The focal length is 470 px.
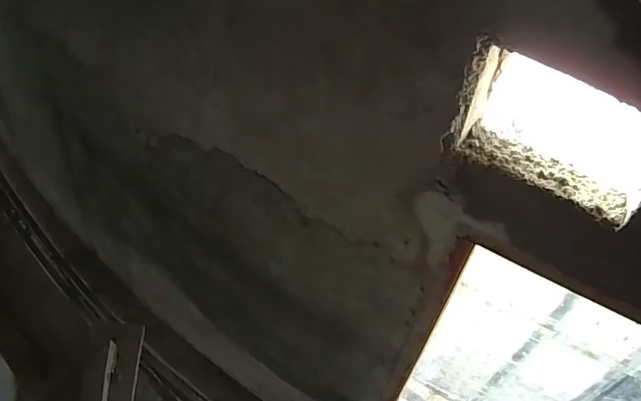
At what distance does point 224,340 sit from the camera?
2155 millimetres

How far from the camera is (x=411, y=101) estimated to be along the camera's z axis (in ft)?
2.482

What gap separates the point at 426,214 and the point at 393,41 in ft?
1.162

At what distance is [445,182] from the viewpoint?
820 millimetres

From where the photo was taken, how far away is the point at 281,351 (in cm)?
181.4

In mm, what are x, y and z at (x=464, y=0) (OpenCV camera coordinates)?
(192, -281, 588)

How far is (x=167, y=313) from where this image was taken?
8.350ft

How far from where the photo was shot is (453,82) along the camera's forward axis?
68.4 cm

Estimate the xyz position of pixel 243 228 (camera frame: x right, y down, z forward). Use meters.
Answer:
(-0.230, 0.083, 1.367)

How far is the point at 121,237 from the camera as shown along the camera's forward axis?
2313 mm

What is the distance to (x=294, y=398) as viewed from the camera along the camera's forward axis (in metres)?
2.186

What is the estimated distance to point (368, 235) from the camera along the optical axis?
1.046 metres

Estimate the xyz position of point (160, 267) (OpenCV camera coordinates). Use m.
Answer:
(-0.773, 0.314, 2.116)
